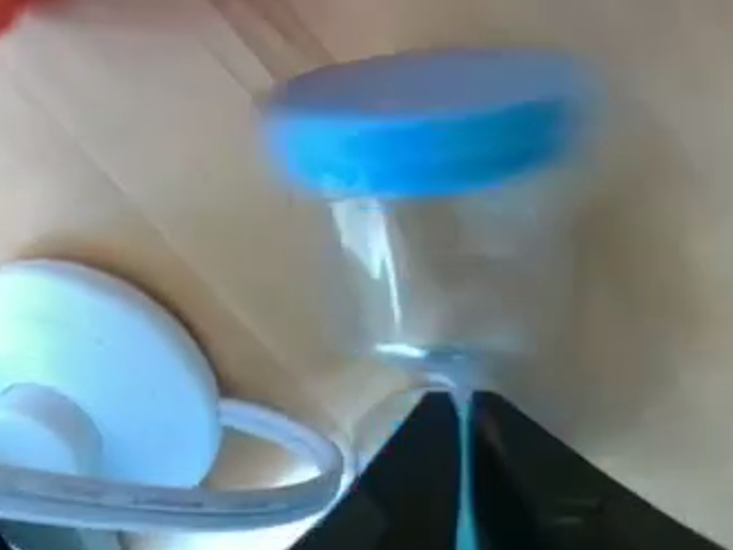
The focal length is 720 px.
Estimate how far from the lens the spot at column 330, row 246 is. roughly 13.8 centimeters
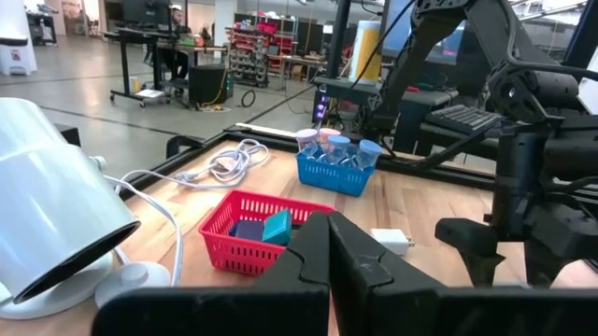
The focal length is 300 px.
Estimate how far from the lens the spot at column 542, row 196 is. roughly 32.8 centimeters
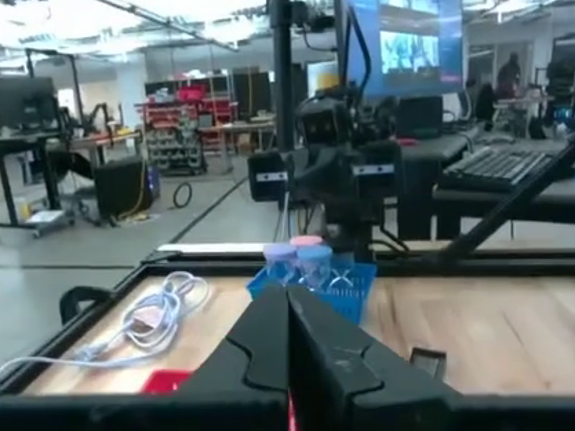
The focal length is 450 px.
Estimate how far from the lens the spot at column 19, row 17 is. roughly 467.9 centimeters
